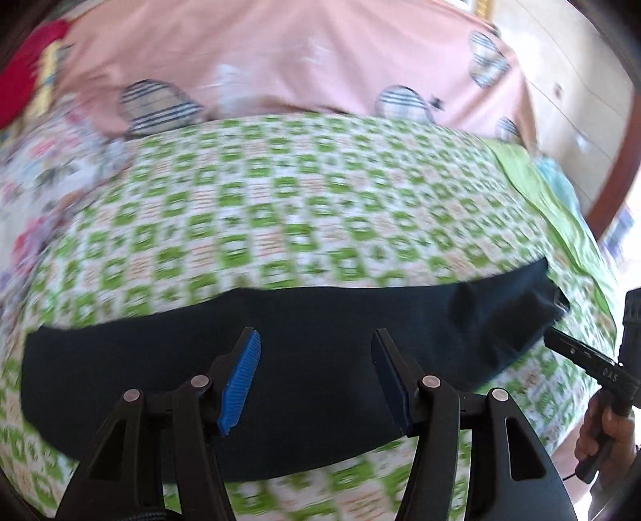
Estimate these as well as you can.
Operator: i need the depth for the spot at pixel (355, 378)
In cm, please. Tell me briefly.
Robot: 19.1cm.
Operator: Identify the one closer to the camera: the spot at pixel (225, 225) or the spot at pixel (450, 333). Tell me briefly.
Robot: The nearer one is the spot at pixel (450, 333).
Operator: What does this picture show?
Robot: It shows a wide-angle view of a bed with a dark cloth spread on its patterned cover, two black grippers at the bottom edge, and a hand holding a black device on the right.
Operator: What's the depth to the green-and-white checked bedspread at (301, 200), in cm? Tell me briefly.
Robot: 32.4cm or so.
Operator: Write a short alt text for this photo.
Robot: A long piece of dark cloth lies across a bed with a green and white patterned cover, with black grippers in the foreground.
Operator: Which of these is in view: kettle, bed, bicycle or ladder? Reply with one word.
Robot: Bed
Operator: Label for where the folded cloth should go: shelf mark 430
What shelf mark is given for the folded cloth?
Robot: The folded cloth should go to shelf mark 430.
